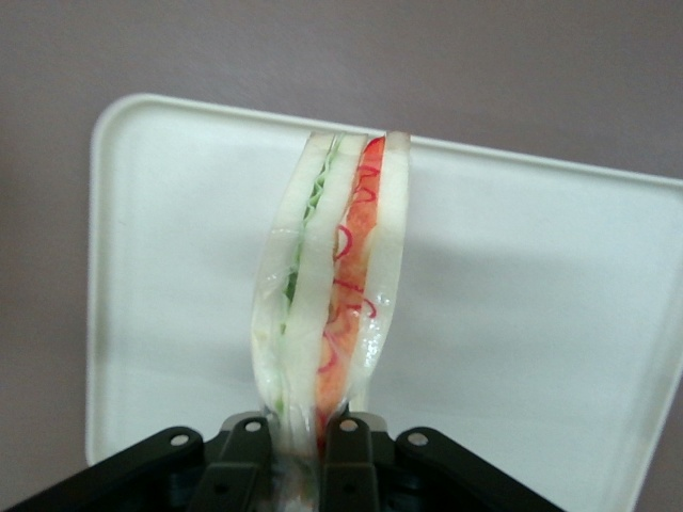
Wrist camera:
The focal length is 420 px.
Prompt: How much is the distance from the point at (x=195, y=265) to the point at (x=276, y=189), in inches? Reply in plain English.
Response: Straight-line distance, the point at (x=195, y=265) to the point at (x=276, y=189): 2.8 inches.

Prompt: Is the point at (x=34, y=452) or the point at (x=238, y=166) the nearer one? Answer in a sentence.
Response: The point at (x=34, y=452) and the point at (x=238, y=166) differ in depth, and the closer of them is the point at (x=238, y=166).

Prompt: Let me know the depth of the point at (x=612, y=473). Use inches. Answer in a sentence.
Response: The distance between the lens and the point at (x=612, y=473) is 11.6 inches.

Prompt: How far back from the lens is the point at (x=527, y=361), in inches? Answer in a sentence.
Response: The image puts the point at (x=527, y=361) at a depth of 10.9 inches.

Prompt: Distance of the point at (x=238, y=166) relative to the point at (x=34, y=452), in inches? Answer in a sentence.
Response: The point at (x=238, y=166) lies at a distance from the point at (x=34, y=452) of about 9.8 inches.

Prompt: From where this photo was taken, how far away is the point at (x=195, y=265), in inches? Answer in a sentence.
Response: Along the camera's viewing axis, the point at (x=195, y=265) is 10.3 inches out.

Prompt: What is the distance between the camera and the point at (x=276, y=189), in inches? Answer in a sentence.
Response: From where the picture was taken, the point at (x=276, y=189) is about 9.9 inches away.

Prompt: what is distance of the point at (x=511, y=266) to the camera
Use inches. Answer in a sentence.
Response: Looking through the camera, the point at (x=511, y=266) is about 10.3 inches away.

